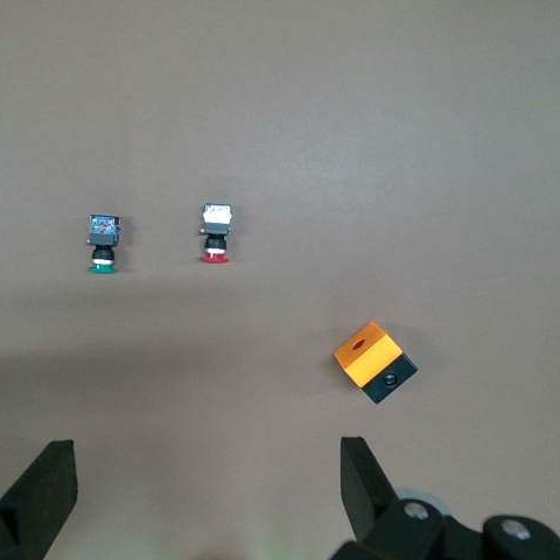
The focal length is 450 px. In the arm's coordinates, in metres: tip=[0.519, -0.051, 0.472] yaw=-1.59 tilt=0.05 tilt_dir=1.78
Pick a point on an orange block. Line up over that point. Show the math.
Orange block: at (366, 355)
Where the gripper would land: (242, 281)
Error right in the image ≈ 0.158 m
Error up in the image ≈ -0.088 m
Image right, in the arm's axes = (cos(yaw), sin(yaw)) = (cos(-1.59), sin(-1.59)) = (-0.019, -1.000)
Image up, in the arm's axes = (-sin(yaw), cos(yaw)) = (1.000, -0.019)
Move = error right × image right + error up × image up = 0.158 × (-0.019, -1.000) + (-0.088) × (1.000, -0.019) = (-0.091, -0.156) m
Target = tip + move = (0.519, -0.051) + (-0.091, -0.156) = (0.428, -0.207) m
Distance to move = √((-0.091)² + (-0.156)²) = 0.181 m
Lined up to begin with (within 0.02 m)? 0.181 ≥ 0.02, so no
